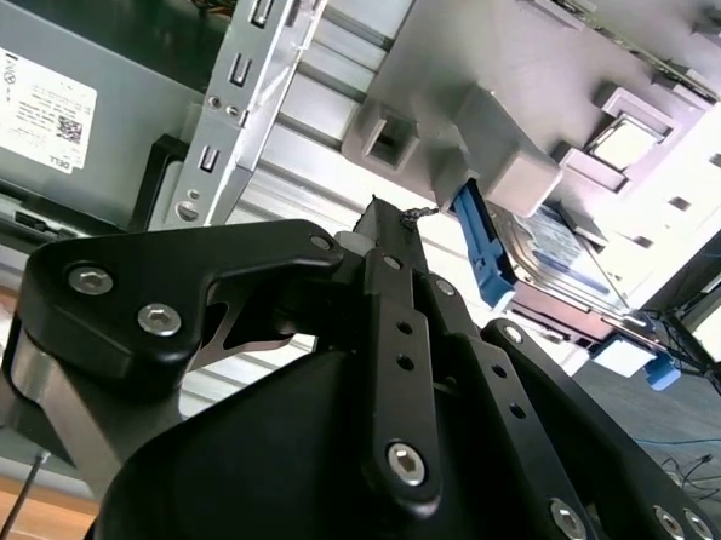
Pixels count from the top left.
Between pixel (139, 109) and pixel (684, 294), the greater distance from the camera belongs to pixel (684, 294).
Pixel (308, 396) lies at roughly eight centimetres from the camera.
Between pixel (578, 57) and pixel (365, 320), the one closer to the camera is pixel (365, 320).
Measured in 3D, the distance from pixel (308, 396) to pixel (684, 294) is one hundred fifty centimetres.
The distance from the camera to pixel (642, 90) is thirty-three centimetres.
